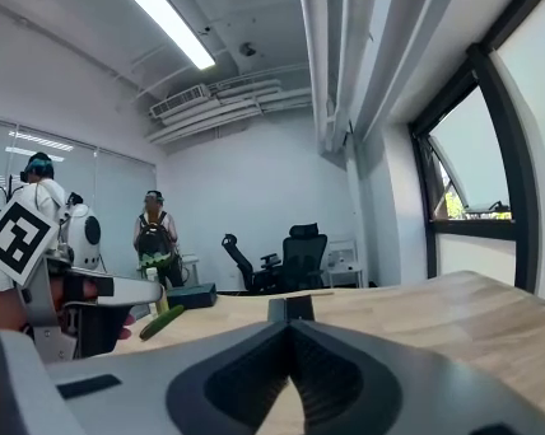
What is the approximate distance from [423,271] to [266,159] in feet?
7.739

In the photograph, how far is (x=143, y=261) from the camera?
1549 mm

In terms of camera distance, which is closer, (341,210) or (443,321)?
(443,321)

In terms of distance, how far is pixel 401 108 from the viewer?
1103mm

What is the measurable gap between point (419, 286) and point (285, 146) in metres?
2.490

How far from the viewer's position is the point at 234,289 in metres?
2.819

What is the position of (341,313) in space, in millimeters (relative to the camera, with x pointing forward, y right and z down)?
(531, 213, 298)

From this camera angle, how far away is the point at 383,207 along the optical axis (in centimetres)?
165.1

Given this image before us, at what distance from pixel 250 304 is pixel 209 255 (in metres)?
2.391

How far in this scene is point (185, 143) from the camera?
123.48 inches

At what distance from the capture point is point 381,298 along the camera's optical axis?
1.888ft

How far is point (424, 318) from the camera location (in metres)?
0.379

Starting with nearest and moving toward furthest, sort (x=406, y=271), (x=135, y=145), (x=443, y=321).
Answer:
(x=443, y=321), (x=406, y=271), (x=135, y=145)

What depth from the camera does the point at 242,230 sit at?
2.801 metres

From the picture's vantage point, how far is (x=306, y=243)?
6.461 feet

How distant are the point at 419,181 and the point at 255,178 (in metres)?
2.079

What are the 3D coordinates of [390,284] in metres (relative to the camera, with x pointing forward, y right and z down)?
(1.594, 1.133, 0.642)

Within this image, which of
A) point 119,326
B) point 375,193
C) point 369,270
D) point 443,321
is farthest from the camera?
point 369,270

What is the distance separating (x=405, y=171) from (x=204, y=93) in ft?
8.212

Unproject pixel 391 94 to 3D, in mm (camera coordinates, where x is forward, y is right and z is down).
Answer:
(1077, 812, -873)

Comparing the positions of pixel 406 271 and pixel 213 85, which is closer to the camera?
pixel 406 271

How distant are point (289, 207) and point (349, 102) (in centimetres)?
157.0

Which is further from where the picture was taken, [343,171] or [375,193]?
[343,171]
